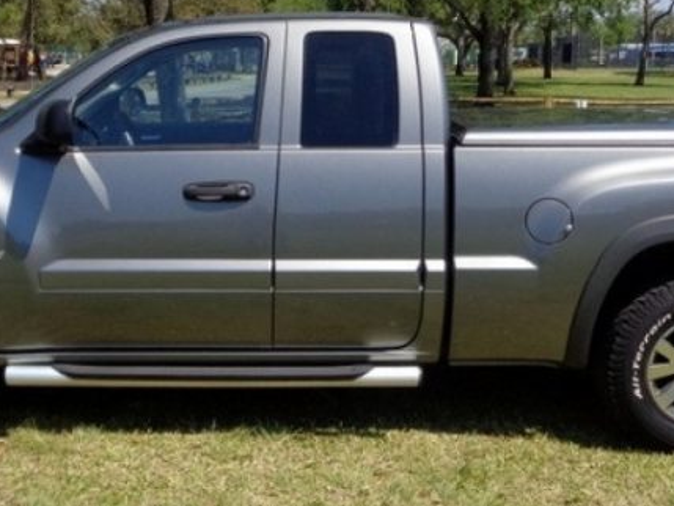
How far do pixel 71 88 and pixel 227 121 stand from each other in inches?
26.1

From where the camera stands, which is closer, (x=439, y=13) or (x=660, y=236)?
(x=660, y=236)

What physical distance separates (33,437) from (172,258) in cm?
107

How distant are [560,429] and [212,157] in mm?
2016

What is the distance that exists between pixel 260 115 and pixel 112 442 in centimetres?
156

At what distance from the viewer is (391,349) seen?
4194 mm

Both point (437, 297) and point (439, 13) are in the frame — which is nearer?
point (437, 297)

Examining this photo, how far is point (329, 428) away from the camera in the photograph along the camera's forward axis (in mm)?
4449

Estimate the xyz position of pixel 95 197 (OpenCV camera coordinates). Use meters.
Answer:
(-0.99, -0.23, 3.99)

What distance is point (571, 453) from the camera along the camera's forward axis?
424 centimetres

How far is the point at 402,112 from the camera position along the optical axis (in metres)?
4.07

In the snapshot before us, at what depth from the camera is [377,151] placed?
405 cm

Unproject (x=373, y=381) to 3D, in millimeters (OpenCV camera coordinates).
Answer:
(150, 538, 4106)

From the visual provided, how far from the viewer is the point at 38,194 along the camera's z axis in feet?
13.1

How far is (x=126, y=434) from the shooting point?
435 centimetres

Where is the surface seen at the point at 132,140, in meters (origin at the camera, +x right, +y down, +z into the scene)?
(-0.87, -0.47, 4.11)

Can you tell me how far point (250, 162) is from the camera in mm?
4028

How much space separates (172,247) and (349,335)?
0.84m

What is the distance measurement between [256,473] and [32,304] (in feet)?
3.83

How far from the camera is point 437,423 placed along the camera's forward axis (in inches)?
180
